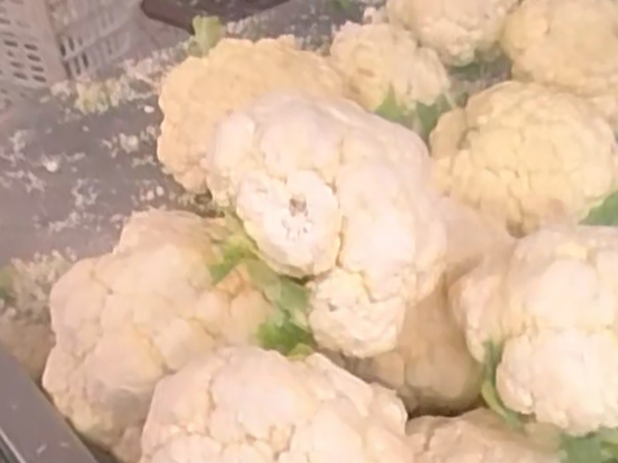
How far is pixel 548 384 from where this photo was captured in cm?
42.9

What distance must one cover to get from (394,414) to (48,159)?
1.591ft

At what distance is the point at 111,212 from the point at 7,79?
1.668 ft

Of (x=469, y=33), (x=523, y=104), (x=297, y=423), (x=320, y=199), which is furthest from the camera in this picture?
(x=469, y=33)

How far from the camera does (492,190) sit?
0.678 meters

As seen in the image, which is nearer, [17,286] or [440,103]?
[17,286]

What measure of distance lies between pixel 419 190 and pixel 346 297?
0.073m

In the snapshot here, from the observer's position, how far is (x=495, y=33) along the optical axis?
894 mm

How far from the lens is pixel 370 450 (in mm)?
422

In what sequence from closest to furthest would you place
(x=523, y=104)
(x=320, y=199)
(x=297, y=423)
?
(x=297, y=423), (x=320, y=199), (x=523, y=104)

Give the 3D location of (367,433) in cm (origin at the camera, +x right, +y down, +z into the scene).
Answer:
(3.0, 10.2, 43.0)

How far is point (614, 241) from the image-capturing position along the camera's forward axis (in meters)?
0.473

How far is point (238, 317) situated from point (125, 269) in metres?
0.077

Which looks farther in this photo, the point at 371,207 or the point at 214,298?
the point at 214,298

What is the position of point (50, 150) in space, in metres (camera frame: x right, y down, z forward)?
(-0.252, -0.079, 0.833)

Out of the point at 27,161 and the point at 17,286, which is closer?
the point at 17,286

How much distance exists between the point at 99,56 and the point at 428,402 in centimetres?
80.7

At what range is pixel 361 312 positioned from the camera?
463mm

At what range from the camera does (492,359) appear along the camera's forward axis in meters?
0.467

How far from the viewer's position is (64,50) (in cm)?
112.3

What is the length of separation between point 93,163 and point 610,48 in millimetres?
502

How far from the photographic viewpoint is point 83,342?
0.515m

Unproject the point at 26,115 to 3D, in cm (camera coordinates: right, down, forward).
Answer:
(-28.4, -11.7, 86.1)
